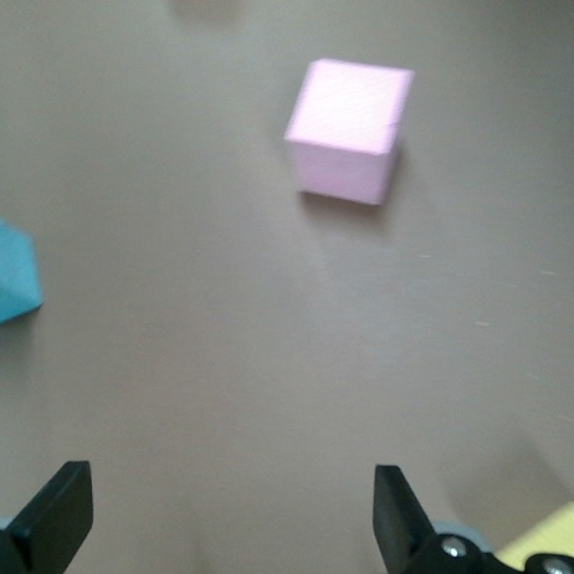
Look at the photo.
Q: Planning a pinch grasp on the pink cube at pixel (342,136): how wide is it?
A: ~0.067 metres.
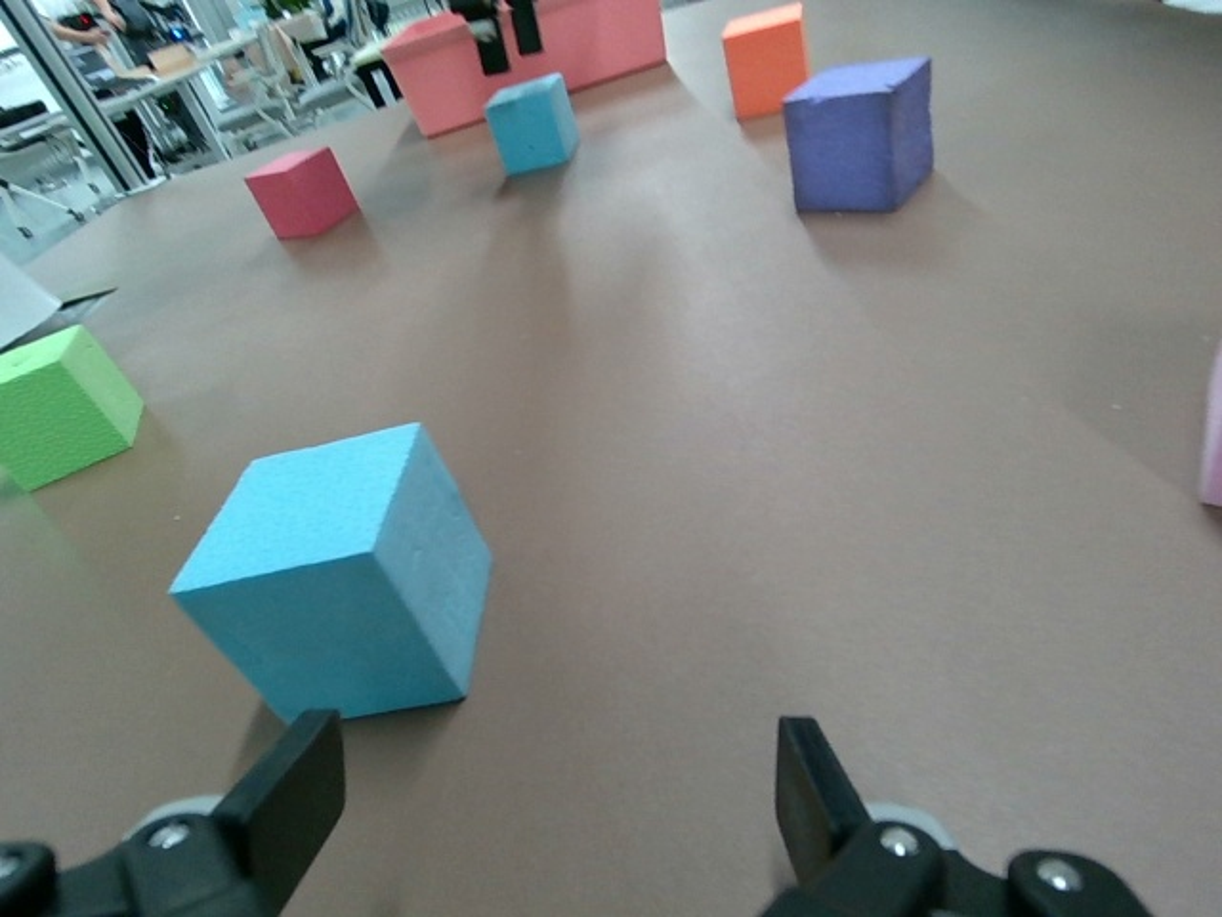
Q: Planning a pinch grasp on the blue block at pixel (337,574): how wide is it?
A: ~0.092 metres.
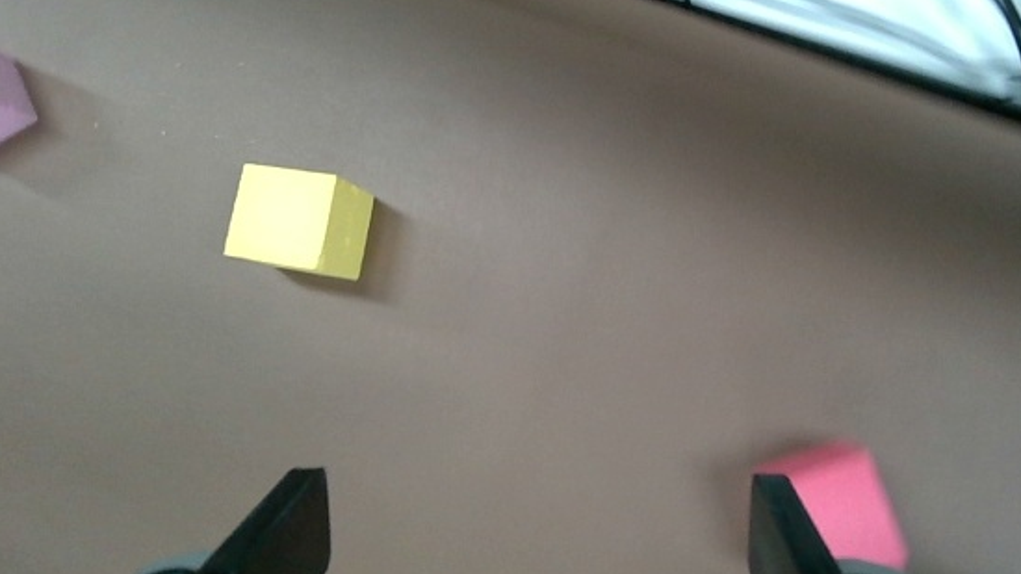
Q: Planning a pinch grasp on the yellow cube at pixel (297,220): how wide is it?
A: ~0.084 metres.
